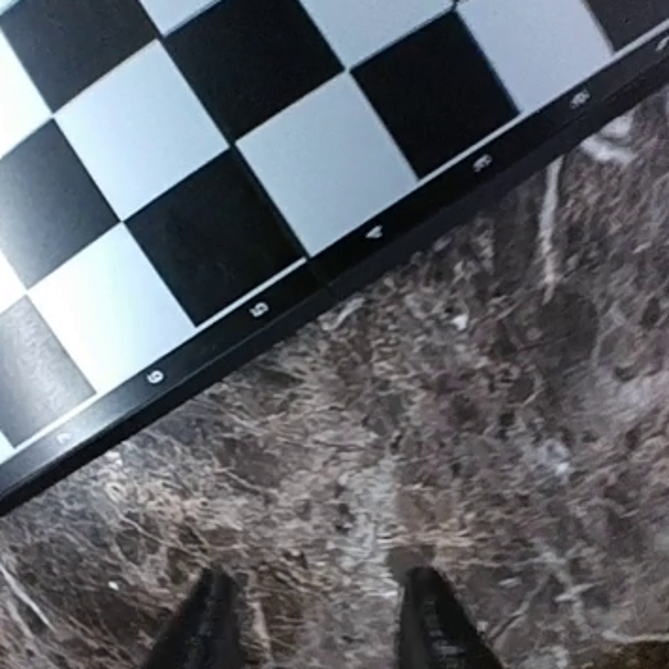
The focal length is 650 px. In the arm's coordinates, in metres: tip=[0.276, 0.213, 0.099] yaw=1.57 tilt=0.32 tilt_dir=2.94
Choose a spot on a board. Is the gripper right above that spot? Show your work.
Board: pixel (100, 97)
Where the gripper would land: (299, 416)
Gap right in the picture ≈ -0.047 m
Gap up in the picture ≈ 0.087 m
Picture right, in the arm's axes = (cos(yaw), sin(yaw)) = (cos(1.57), sin(1.57)) = (0.001, 1.000)
Picture up, in the arm's axes = (-sin(yaw), cos(yaw)) = (-1.000, 0.001)
Move = gap right × picture right + gap up × picture up = -0.047 × (0.001, 1.000) + 0.087 × (-1.000, 0.001) = (-0.087, -0.047) m
Target = tip + move = (0.276, 0.213) + (-0.087, -0.047) = (0.189, 0.166) m
Length of the move = √((-0.087)² + (-0.047)²) = 0.099 m
Lined up (within 0.02 m)? 0.099 ≥ 0.02, so no
